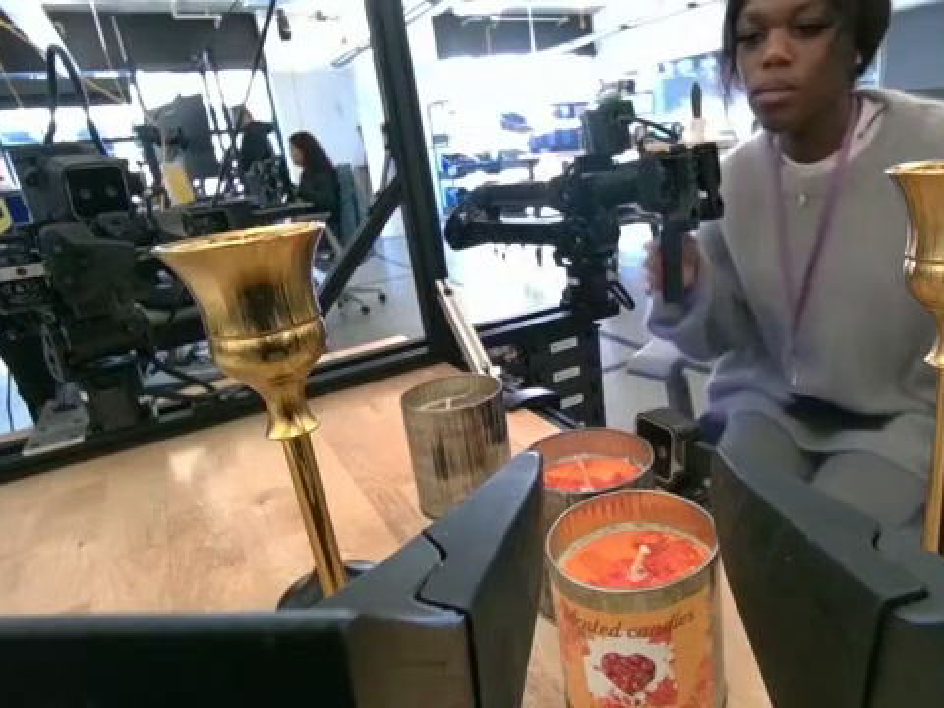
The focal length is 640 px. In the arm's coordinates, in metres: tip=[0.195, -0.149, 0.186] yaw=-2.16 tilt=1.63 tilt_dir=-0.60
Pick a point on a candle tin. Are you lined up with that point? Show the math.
Candle tin: pixel (640, 636)
Going straight down, the gripper lands: below the picture
Offset right in the picture ≈ 0.008 m
Offset up in the picture ≈ 0.112 m
Picture right, in the arm's axes = (cos(yaw), sin(yaw)) = (cos(-2.16), sin(-2.16)) = (-0.556, -0.831)
Picture up, in the arm's axes = (-sin(yaw), cos(yaw)) = (0.831, -0.556)
Move = offset right × picture right + offset up × picture up = 0.008 × (-0.556, -0.831) + 0.112 × (0.831, -0.556) = (0.089, -0.069) m
Target = tip + move = (0.195, -0.149) + (0.089, -0.069) = (0.284, -0.218) m
Length of the move = √(0.089² + (-0.069)²) = 0.113 m
Lined up (within 0.02 m)? 0.113 ≥ 0.02, so no
